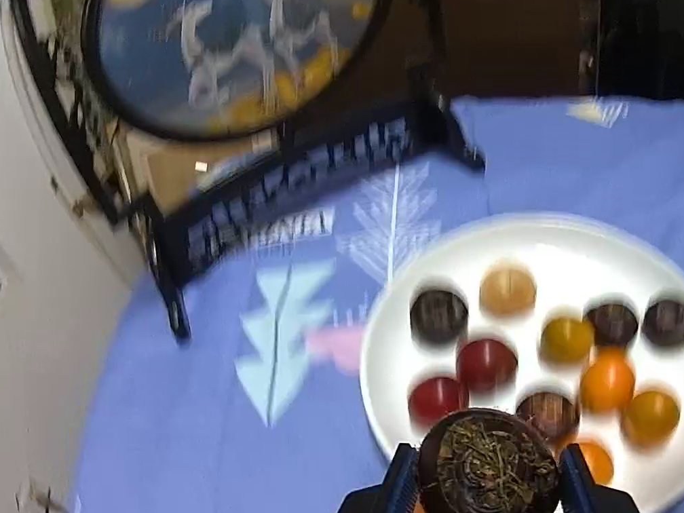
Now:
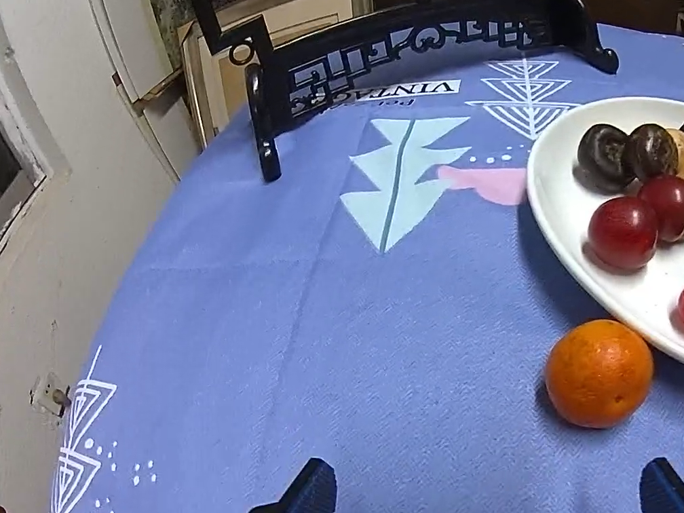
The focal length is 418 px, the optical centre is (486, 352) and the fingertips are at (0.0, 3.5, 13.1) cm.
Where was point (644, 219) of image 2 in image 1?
[448, 394]
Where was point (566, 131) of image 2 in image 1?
[405, 291]
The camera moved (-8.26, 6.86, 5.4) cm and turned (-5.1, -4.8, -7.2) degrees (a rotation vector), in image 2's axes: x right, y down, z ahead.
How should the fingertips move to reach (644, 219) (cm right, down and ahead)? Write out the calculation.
Match in image 1: (448, 394)
Lens distortion: too large to triangulate
Depth by eye ≈ 19.2 cm
Right of the camera ≈ 7.9 cm
Down from the camera ≈ -6.7 cm
Offset = (right, down, depth) − fingertips = (7.9, -6.7, 19.2) − (0.0, 3.5, 13.1) = (7.9, -10.2, 6.1) cm
Would the fingertips close on that exact spot? no
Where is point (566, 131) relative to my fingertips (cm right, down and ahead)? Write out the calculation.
Match in image 1: (405, 291)
Lens distortion: too large to triangulate
Depth by eye ≈ 25.3 cm
Right of the camera ≈ 5.5 cm
Down from the camera ≈ -15.0 cm
Offset = (right, down, depth) − fingertips = (5.5, -15.0, 25.3) − (0.0, 3.5, 13.1) = (5.5, -18.5, 12.2) cm
Would the fingertips close on that exact spot? no
